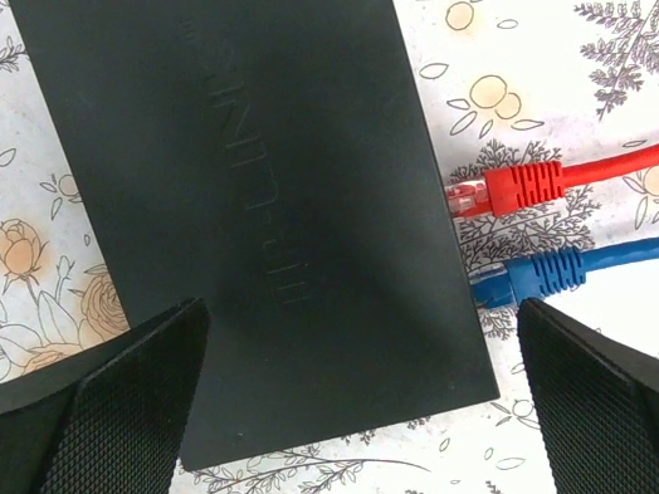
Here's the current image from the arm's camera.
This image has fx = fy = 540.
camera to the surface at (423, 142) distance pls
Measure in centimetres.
Approx. 14.2 centimetres.
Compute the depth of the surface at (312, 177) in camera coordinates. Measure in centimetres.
Approx. 14.8 centimetres.
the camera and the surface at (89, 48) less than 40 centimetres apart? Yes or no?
Yes.
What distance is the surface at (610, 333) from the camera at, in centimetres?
Approx. 17.0 centimetres.
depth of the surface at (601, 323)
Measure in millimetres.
Approx. 170 millimetres.
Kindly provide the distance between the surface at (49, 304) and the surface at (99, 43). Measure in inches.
Approx. 3.7 inches.
